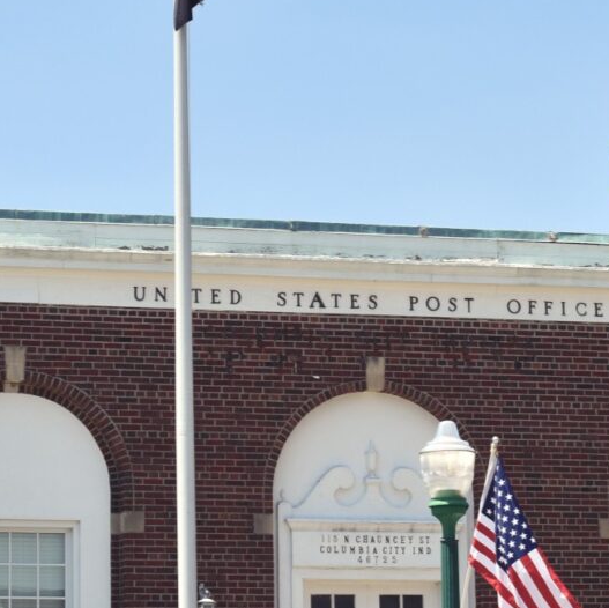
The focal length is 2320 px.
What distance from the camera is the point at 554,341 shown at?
83.5 feet

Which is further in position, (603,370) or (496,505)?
(603,370)

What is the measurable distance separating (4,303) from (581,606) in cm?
699

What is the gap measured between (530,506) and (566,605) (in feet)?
17.5

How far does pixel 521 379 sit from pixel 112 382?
4.53 m

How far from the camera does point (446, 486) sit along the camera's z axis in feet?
56.0

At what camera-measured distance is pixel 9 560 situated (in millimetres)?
23778

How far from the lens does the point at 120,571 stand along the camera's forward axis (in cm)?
2381

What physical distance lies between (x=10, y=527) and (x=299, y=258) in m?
4.13

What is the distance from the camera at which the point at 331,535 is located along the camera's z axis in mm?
24531

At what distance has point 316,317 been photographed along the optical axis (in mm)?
24797

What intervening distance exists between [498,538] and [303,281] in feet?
20.3

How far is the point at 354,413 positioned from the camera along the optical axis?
24889 mm

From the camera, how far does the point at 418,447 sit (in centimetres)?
2497

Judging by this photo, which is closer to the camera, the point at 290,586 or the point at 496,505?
the point at 496,505

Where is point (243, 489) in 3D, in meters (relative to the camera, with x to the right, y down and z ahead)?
(-0.64, 1.95, 24.33)

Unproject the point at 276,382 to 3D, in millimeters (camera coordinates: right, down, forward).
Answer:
(-295, 829, 24604)

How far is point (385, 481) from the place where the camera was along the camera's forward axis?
24.8m

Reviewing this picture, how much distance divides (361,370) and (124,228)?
2961 mm

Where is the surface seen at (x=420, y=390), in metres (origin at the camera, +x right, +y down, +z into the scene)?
(1.25, 0.93, 24.93)

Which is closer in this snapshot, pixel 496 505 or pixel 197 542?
pixel 496 505
